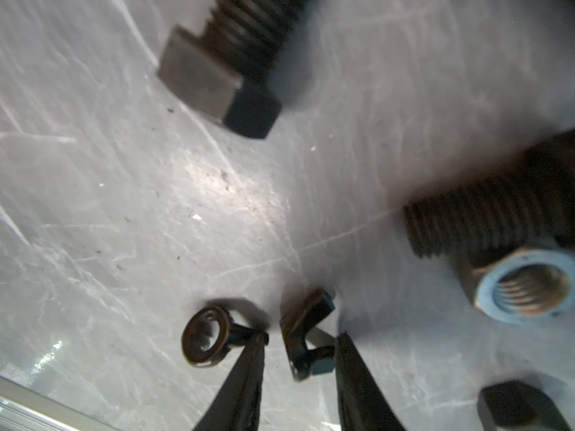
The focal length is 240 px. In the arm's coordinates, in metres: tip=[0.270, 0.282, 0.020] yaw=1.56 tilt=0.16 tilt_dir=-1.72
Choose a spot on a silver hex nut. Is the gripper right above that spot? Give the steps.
Silver hex nut: pixel (529, 287)
Going straight down, the gripper lands at: (301, 349)
Error right in the picture ≈ 0.064 m
Error up in the picture ≈ 0.041 m
Picture right, in the arm's axes = (cos(yaw), sin(yaw)) = (cos(1.56), sin(1.56)) = (0.011, 1.000)
Picture up, in the arm's axes = (-sin(yaw), cos(yaw)) = (-1.000, 0.011)
Move = error right × picture right + error up × picture up = 0.064 × (0.011, 1.000) + 0.041 × (-1.000, 0.011) = (-0.040, 0.064) m
New position = tip + move = (0.270, 0.282) + (-0.040, 0.064) = (0.230, 0.346) m
Distance to move = √((-0.040)² + 0.064²) = 0.075 m
Lined up (within 0.02 m)? 0.075 ≥ 0.02, so no
